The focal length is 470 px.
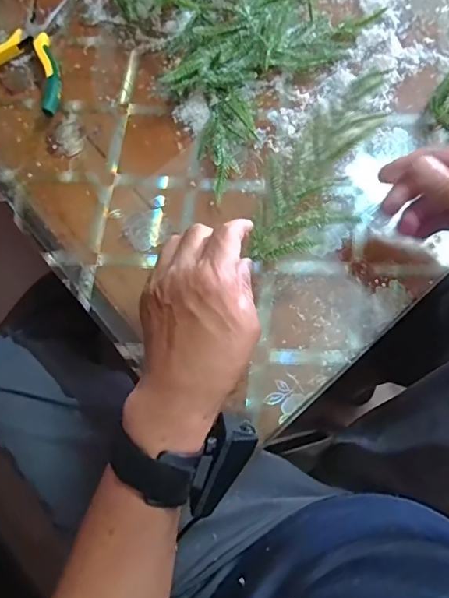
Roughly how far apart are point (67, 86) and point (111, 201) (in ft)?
0.467

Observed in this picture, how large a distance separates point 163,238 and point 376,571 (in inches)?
12.27

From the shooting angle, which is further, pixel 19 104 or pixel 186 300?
pixel 19 104

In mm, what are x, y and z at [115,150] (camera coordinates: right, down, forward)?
(-109, -149, 465)

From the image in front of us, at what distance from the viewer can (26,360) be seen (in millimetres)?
527

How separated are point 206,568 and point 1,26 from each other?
0.601 metres

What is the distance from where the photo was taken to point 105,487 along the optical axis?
0.316 m

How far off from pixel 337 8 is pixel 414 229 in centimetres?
29.2

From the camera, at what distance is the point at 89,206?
449 millimetres

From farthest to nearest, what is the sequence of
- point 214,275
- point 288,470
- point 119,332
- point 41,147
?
point 288,470 → point 41,147 → point 119,332 → point 214,275

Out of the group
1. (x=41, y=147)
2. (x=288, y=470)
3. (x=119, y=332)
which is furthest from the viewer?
(x=288, y=470)

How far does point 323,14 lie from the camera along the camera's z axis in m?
0.497

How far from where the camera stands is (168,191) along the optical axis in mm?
455

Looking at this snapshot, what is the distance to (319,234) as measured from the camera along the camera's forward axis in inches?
17.58

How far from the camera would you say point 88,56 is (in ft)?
1.605

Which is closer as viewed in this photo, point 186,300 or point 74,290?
point 186,300

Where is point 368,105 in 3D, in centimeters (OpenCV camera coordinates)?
(14.7, -19.9, 47.2)

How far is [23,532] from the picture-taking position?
909 mm

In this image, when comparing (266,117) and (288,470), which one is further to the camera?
(288,470)

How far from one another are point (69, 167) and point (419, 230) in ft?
1.079

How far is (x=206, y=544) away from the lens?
0.478 m

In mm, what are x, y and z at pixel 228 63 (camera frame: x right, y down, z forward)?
(4, -239, 463)

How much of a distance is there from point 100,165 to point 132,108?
72 millimetres
